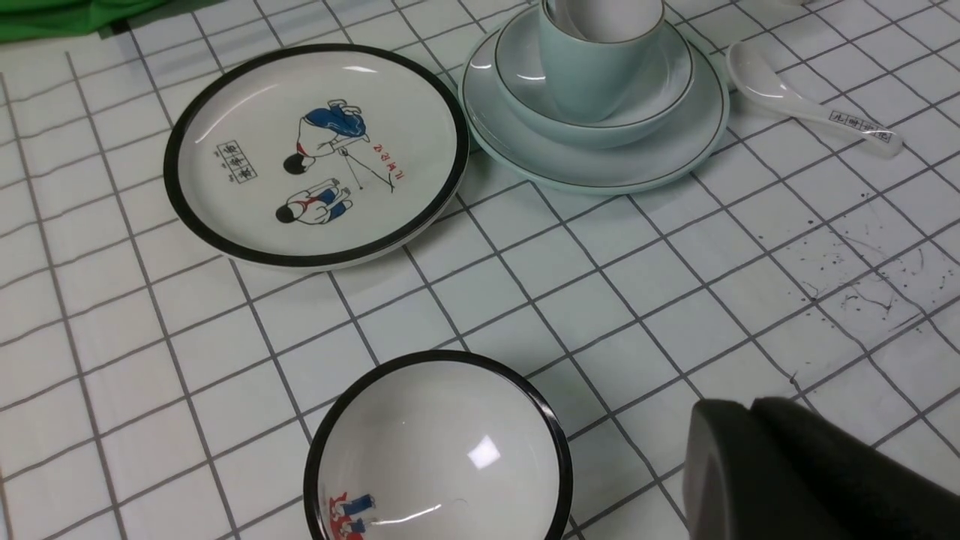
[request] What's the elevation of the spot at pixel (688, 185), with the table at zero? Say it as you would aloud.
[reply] Zero inches
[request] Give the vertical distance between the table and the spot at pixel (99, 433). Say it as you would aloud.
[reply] Zero inches
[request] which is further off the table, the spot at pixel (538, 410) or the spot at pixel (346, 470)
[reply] The spot at pixel (538, 410)
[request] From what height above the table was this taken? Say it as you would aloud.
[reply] Fourteen inches
